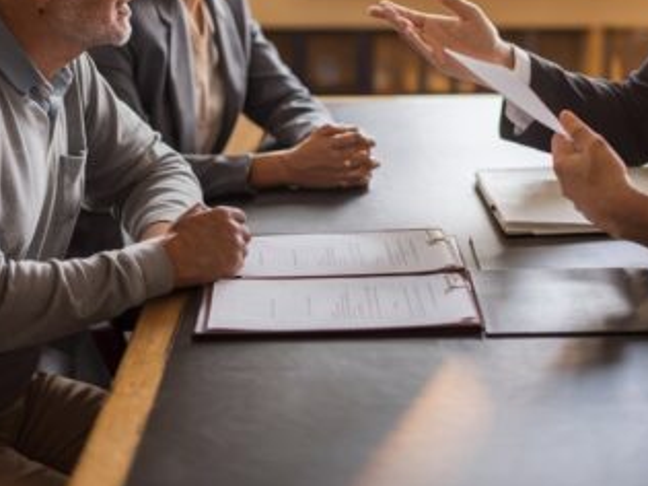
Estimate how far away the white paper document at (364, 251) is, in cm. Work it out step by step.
Opposite edges: (245, 258), (459, 251)
Physical size ≈ 27.9 cm
Apparent size = √((459 − 245)² + (258 − 251)²) = 214 px
Focal length ≈ 1670 px
Depth = focal length × physical size ÷ apparent size = 1670 × 27.9 ÷ 214 = 217.7 cm
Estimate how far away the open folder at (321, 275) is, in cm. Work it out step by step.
Opposite edges: (200, 301), (473, 292)
Physical size ≈ 33.4 cm
Apparent size = √((473 − 200)² + (301 − 292)²) = 273 px
Depth = focal length × physical size ÷ apparent size = 1670 × 33.4 ÷ 273 = 204.3 cm
